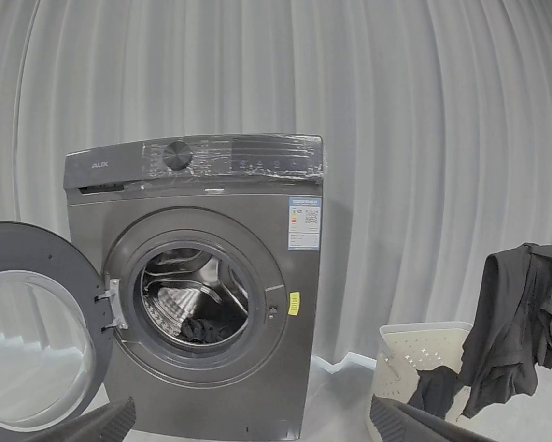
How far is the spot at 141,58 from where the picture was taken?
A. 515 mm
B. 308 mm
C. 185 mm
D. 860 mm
D
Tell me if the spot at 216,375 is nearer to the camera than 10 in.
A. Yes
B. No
B
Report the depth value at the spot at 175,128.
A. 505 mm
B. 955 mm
B
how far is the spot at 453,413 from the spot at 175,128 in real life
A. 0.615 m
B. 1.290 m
B
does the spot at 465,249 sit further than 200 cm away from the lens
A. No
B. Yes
A
